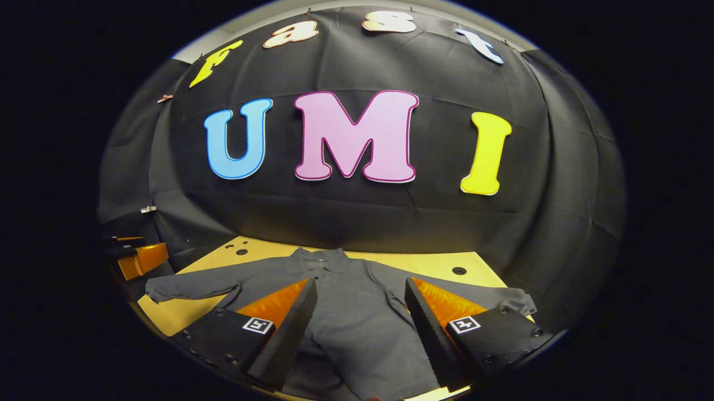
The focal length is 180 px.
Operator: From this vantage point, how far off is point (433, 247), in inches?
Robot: 25.8 inches.
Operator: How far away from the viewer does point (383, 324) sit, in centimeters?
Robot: 32.8 centimeters.
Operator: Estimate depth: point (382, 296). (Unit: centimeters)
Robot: 44.6 centimeters.
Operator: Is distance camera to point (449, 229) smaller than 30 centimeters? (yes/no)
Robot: No.
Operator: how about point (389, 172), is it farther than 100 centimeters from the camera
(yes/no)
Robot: No.
